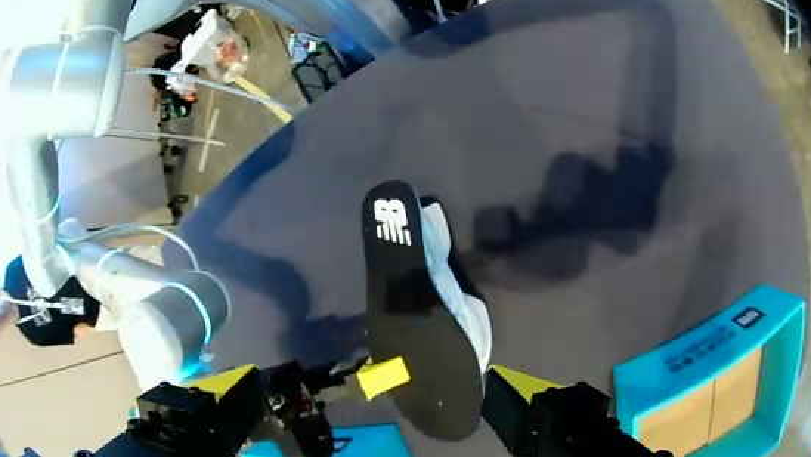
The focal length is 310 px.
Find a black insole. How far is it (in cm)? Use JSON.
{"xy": [411, 326], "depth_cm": 25.4}
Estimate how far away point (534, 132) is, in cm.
39.7
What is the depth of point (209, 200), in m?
0.73
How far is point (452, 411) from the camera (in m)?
0.24
